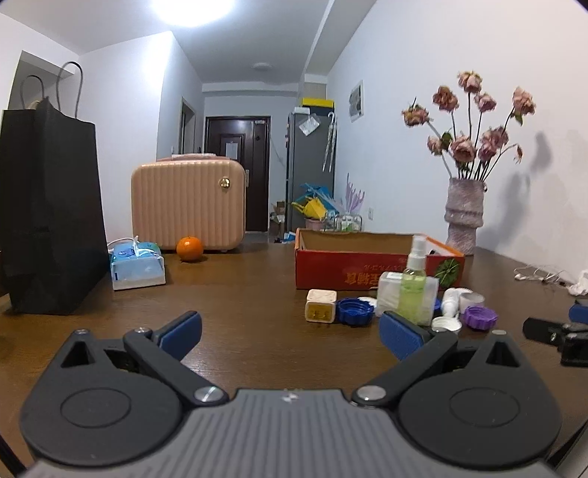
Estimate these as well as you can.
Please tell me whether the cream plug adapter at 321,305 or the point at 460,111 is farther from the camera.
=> the point at 460,111
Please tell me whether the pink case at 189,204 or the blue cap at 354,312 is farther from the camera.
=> the pink case
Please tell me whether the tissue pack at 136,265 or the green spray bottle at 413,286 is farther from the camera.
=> the tissue pack
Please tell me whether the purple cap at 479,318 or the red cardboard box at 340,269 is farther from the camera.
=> the red cardboard box
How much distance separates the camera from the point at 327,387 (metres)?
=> 0.235 metres
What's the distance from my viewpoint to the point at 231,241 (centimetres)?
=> 69.6 centimetres
